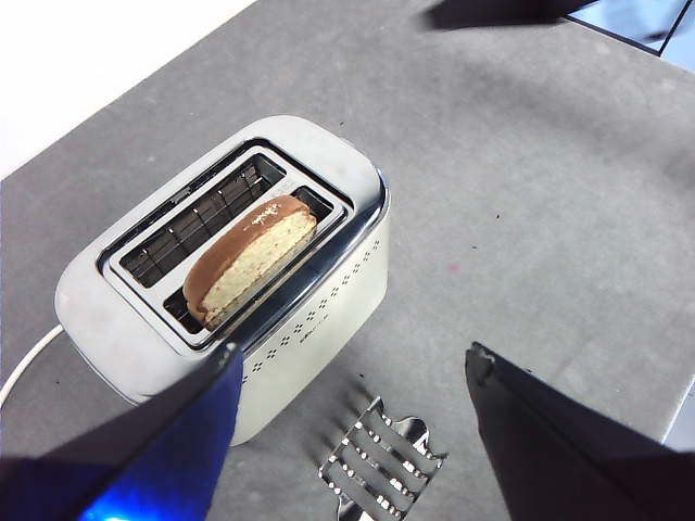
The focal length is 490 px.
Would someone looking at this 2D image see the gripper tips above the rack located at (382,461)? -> yes
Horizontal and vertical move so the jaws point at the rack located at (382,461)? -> 1.0 inches to the right, then 10.4 inches down
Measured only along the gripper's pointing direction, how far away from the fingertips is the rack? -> around 9.8 inches
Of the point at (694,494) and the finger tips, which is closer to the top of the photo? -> the finger tips
